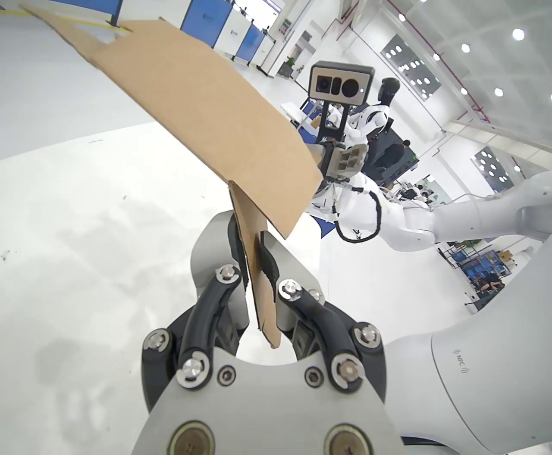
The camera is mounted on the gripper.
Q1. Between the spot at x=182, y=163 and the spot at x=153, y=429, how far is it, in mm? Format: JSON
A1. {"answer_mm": 532}

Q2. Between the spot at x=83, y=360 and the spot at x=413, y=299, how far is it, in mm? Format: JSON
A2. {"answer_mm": 4035}

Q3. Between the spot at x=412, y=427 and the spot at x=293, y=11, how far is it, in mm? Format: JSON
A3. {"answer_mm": 6989}

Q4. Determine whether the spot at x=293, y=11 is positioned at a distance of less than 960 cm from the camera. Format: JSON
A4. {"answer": true}

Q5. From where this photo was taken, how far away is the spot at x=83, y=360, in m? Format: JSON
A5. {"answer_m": 0.204}

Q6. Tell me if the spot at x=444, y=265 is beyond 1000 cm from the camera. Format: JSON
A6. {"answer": false}

